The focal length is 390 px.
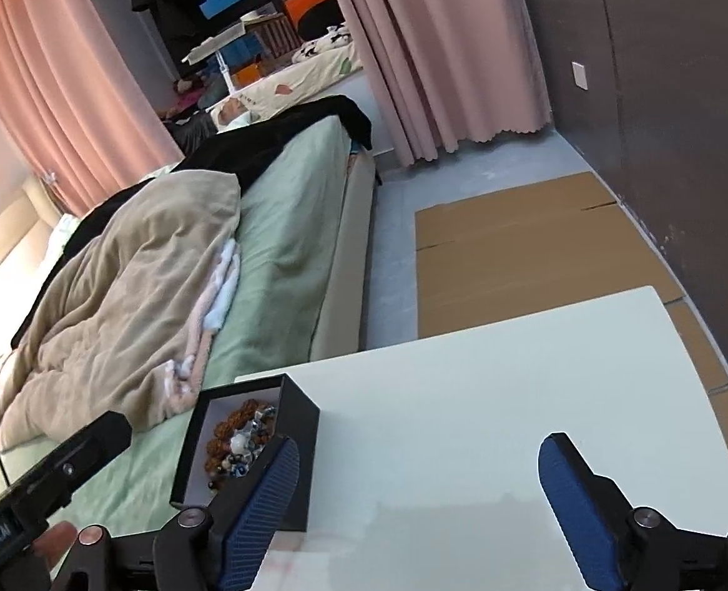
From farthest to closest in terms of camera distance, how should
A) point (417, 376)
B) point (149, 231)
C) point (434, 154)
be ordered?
point (434, 154) > point (149, 231) > point (417, 376)

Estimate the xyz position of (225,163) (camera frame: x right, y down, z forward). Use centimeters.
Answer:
(-42.3, -40.1, 105.8)

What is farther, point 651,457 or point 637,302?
point 637,302

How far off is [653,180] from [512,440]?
0.890 metres

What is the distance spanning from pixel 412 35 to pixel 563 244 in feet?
3.199

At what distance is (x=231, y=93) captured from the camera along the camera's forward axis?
5.273ft

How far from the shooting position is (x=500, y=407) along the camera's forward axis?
0.265m

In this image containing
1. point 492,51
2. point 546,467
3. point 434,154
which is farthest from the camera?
point 434,154

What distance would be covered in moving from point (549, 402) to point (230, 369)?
0.372m

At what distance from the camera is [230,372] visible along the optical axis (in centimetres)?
45.8

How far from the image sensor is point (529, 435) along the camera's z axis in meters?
0.239

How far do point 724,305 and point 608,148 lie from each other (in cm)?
66.5

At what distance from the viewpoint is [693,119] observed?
47.8 centimetres

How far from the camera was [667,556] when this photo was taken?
0.042 m

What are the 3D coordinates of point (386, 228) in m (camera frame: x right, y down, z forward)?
(0.080, -0.245, 1.399)

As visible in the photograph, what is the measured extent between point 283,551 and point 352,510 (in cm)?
6.9

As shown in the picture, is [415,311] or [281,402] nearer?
[281,402]

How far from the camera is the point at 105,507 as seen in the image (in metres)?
0.362

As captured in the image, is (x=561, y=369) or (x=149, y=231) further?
(x=149, y=231)

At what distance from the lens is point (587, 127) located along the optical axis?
1.090 m

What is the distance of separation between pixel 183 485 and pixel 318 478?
12.0cm

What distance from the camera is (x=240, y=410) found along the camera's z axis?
33.0cm

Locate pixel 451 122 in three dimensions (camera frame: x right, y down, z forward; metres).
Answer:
(0.347, -0.742, 1.487)
